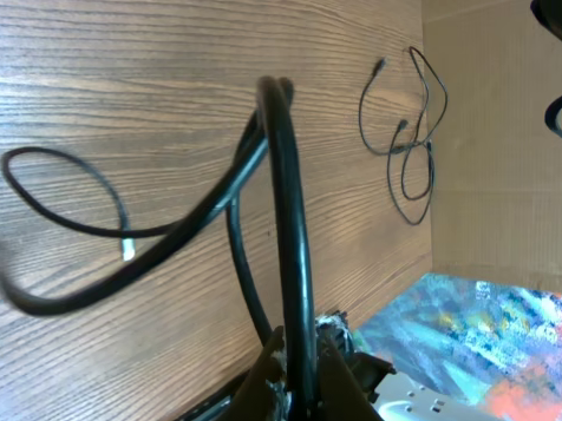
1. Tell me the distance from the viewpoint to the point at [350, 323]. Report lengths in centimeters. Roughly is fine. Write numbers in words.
sixty-nine centimetres
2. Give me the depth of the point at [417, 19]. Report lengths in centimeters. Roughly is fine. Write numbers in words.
eighty-two centimetres
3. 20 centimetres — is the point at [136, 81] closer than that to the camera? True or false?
false
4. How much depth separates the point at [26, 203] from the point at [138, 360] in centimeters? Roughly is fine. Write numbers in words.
eight centimetres
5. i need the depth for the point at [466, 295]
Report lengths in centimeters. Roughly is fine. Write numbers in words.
ninety-two centimetres
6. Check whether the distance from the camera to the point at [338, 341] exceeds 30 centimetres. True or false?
true
